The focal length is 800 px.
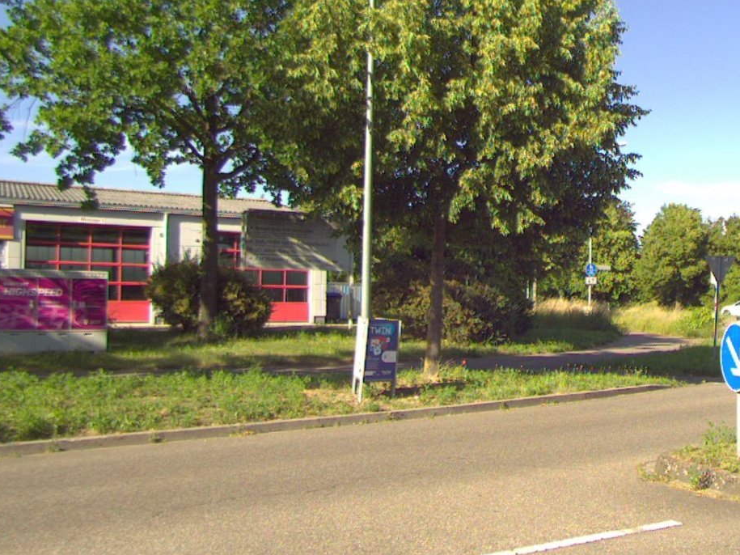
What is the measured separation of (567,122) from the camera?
12.1 meters

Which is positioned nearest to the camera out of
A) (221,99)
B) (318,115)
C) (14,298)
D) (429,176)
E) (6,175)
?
(318,115)

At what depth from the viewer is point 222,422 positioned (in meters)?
10.1

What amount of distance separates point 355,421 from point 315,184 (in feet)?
13.9

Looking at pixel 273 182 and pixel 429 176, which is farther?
pixel 273 182

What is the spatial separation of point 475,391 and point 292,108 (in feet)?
16.3

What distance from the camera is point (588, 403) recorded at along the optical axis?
11.6 metres

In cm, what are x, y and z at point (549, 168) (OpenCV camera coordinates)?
(291, -171, 1267)

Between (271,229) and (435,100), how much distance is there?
12.1 meters

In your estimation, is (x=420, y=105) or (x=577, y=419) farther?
(x=420, y=105)

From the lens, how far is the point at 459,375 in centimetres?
1350

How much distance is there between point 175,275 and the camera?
66.8 feet

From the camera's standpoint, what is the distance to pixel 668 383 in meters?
14.4

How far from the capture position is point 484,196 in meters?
13.0

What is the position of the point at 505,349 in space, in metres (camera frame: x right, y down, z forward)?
(3.63, 1.85, 20.90)

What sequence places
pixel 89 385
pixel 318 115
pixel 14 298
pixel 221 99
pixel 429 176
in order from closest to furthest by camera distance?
pixel 89 385 < pixel 318 115 < pixel 429 176 < pixel 14 298 < pixel 221 99

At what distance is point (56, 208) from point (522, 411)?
23.4m

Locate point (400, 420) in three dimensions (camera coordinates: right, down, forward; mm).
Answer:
(423, 1769, 10341)

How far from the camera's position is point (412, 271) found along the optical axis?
23.2 m

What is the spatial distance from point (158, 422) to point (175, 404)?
700 mm

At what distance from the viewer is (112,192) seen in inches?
1297

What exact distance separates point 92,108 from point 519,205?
31.2ft

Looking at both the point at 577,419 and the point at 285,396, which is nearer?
the point at 577,419
